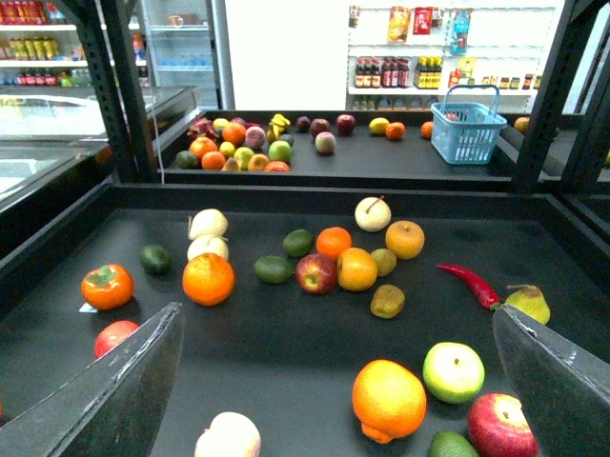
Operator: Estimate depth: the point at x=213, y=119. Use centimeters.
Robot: 181.4 centimeters
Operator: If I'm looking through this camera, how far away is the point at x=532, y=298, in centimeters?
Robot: 63.7 centimeters
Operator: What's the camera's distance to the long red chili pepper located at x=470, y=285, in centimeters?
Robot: 75.2 centimeters
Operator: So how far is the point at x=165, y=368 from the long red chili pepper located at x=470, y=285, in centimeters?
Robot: 76.0 centimeters
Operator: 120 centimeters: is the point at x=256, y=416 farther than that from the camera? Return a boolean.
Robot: False
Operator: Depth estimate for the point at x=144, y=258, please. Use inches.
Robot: 31.3 inches
